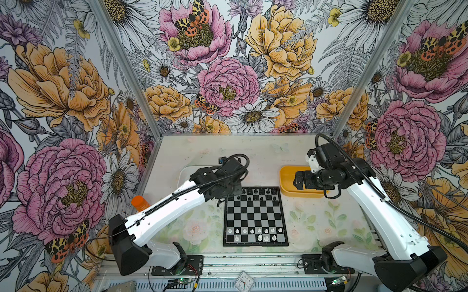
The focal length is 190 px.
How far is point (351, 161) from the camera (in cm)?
46.7
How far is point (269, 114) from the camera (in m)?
1.170
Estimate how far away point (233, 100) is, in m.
1.091
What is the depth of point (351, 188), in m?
0.481
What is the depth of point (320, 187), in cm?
63.2
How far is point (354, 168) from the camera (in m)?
0.476
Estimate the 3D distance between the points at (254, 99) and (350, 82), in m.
0.533
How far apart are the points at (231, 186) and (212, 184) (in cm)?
13.9
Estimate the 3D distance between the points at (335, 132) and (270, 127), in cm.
44.1
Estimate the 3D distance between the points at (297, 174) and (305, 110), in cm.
62.4
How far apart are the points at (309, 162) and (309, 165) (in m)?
0.011
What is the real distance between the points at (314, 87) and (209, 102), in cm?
60.8
